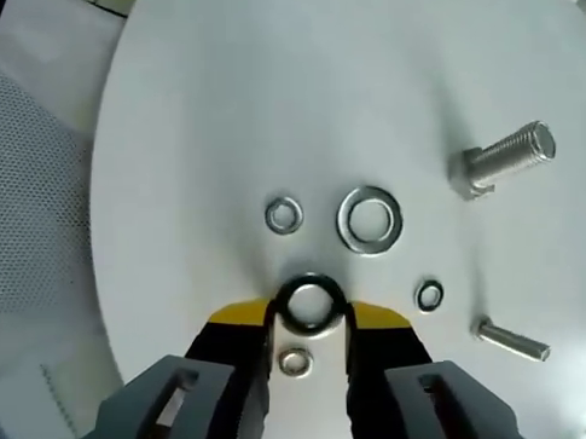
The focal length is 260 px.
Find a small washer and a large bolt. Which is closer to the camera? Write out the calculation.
Small washer: at (284, 215), depth ≈ 12.7 cm
Large bolt: at (503, 159), depth ≈ 8.8 cm
Comparison: 8.8 < 12.7
Closer to the camera: large bolt
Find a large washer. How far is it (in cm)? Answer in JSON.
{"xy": [370, 218], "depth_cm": 12.5}
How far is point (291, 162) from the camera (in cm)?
13.2
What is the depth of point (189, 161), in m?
0.133
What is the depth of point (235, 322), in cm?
8.2
